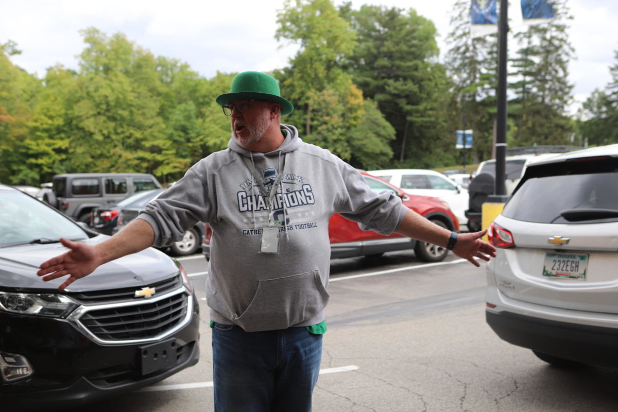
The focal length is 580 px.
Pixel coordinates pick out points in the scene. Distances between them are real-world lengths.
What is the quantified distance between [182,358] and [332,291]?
455cm

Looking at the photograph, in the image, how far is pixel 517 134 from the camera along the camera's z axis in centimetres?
7456

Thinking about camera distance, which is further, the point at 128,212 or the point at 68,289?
the point at 128,212

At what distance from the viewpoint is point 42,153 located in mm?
45062

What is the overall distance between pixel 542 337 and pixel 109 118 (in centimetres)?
4339

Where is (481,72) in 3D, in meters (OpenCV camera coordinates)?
(19.14, -14.74, 64.56)

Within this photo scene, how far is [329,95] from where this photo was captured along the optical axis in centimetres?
4534

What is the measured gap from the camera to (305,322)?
239 cm

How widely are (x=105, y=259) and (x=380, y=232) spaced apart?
4.00ft

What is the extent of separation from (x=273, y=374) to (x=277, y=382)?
42mm

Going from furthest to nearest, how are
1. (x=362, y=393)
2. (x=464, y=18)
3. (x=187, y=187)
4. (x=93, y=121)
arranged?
(x=464, y=18) > (x=93, y=121) > (x=362, y=393) > (x=187, y=187)

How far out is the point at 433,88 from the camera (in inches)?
2559

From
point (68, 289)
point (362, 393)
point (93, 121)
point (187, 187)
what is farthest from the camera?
point (93, 121)

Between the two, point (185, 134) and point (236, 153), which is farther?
point (185, 134)

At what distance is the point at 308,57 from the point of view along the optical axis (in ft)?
149

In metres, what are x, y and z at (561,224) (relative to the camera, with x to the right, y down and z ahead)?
(1.72, 0.12, 3.97)

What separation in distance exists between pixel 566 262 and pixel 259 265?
2480 mm

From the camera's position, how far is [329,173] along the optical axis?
2500 millimetres

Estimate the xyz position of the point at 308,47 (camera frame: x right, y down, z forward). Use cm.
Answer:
(-2, -1227, 4500)

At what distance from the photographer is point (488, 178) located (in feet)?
41.8

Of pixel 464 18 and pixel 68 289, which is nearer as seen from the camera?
pixel 68 289

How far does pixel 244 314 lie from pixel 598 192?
9.21 feet

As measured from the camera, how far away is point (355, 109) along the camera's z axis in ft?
162
